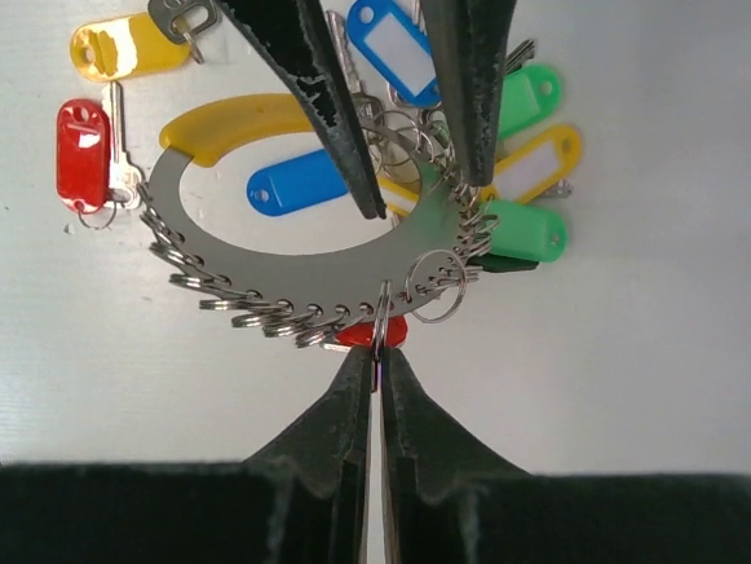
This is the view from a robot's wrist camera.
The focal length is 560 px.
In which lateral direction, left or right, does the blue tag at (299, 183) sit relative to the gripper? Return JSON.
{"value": "left"}

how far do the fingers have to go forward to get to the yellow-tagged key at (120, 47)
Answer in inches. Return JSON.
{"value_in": 5.3}

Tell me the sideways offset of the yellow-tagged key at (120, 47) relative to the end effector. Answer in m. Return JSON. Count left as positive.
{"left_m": 0.102}

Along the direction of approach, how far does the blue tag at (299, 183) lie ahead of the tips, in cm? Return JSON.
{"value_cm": 10.6}

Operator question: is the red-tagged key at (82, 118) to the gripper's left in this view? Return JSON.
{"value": true}

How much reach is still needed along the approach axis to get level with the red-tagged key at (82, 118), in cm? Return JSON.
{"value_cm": 12.4}

